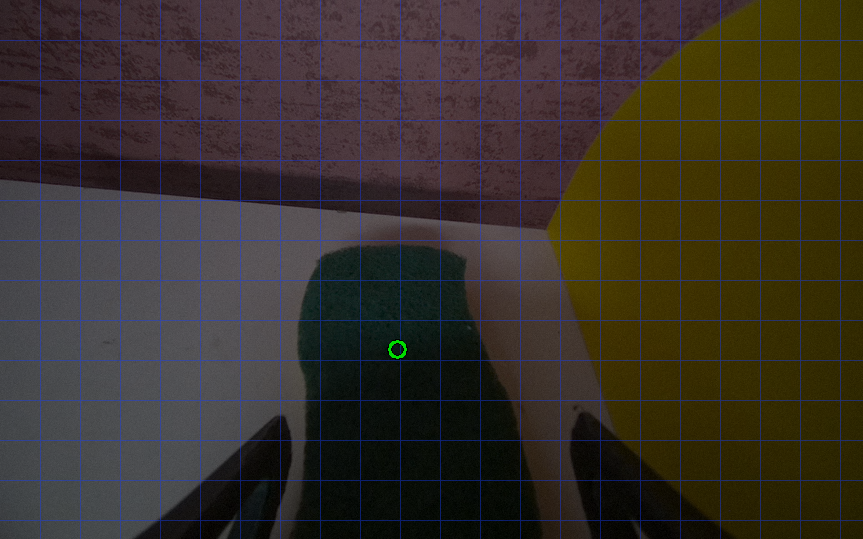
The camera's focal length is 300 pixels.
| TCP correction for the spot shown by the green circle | 0.9 cm to the left / 1.5 cm up. |
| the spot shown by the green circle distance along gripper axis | 2.0 cm. |
